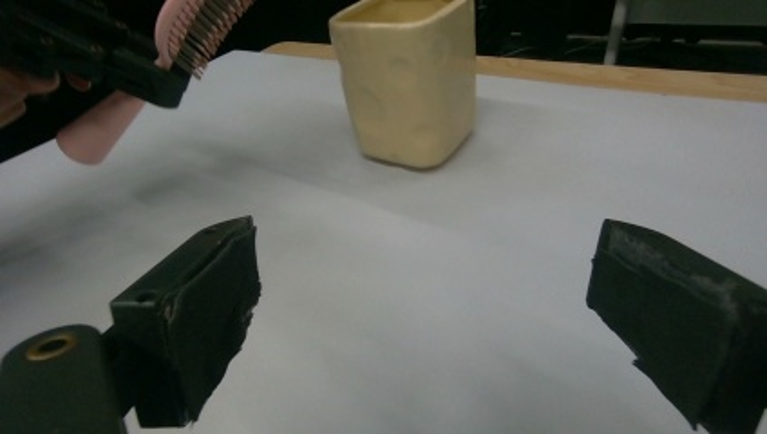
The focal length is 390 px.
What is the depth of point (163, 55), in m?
0.226
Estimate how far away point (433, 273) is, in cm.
23.2
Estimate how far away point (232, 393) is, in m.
0.196
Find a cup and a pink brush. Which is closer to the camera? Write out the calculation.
Cup: pixel (404, 40), depth: about 23.8 cm
Pink brush: pixel (196, 22), depth: about 21.4 cm
Comparison: 21.4 < 23.8
Closer to the camera: pink brush
